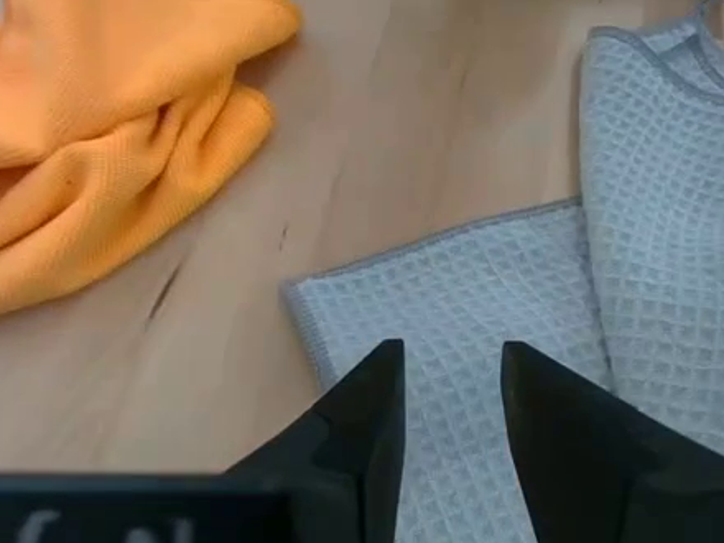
(1) What move in the plane normal to the approach direction makes the tool tip face the cloth at pixel x=83, y=124 head-on, in centimetres? Roughly is fine. Positive means left and down.
Solution: (13, -4)
(2) How far forward is the cloth at pixel x=83, y=124, measured from the fingertips along where the gripper points, in centimetres? Roughly is fine.
Solution: 12
